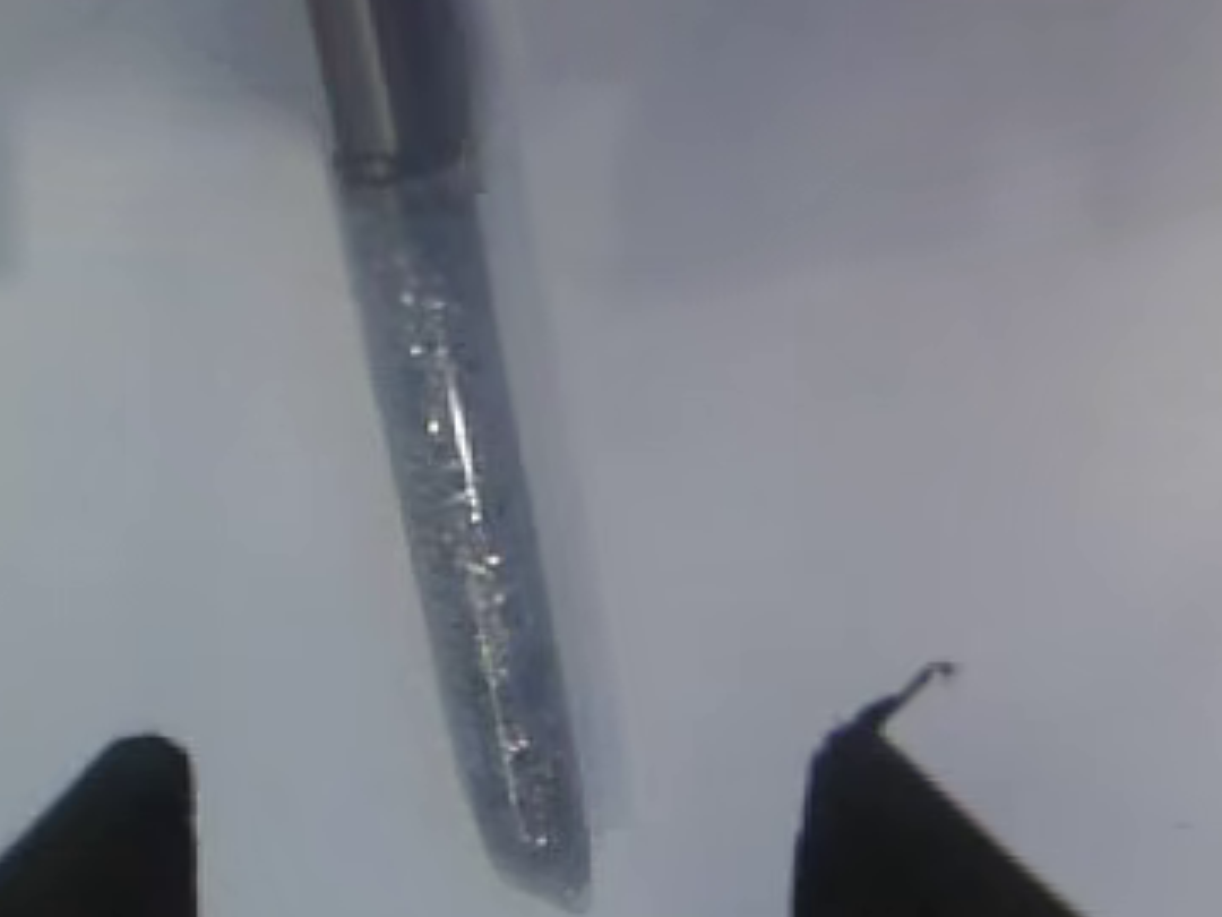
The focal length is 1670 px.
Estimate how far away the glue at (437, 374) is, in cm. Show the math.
True span ≈ 1.6 cm
Edges: (374, 386), (505, 363)
Span in the image = √((505 − 374)² + (386 − 363)²) = 133 px
Depth = focal length × true span ÷ span in the image = 1670 × 1.6 ÷ 133 = 20.1 cm
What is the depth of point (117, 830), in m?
0.101
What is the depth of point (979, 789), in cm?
23.0
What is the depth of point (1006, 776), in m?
0.230
